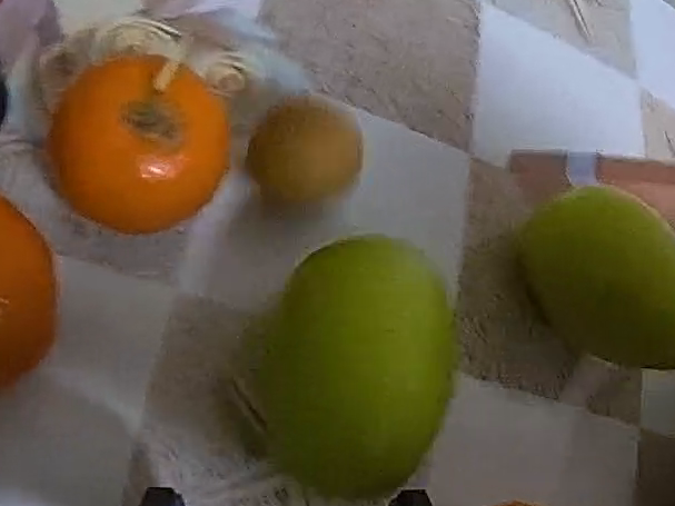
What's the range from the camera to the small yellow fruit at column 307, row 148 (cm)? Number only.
14.4
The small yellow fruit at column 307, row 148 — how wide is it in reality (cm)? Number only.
2.7
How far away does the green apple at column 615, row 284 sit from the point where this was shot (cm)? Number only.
14.5
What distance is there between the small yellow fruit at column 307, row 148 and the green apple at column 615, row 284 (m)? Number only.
0.077
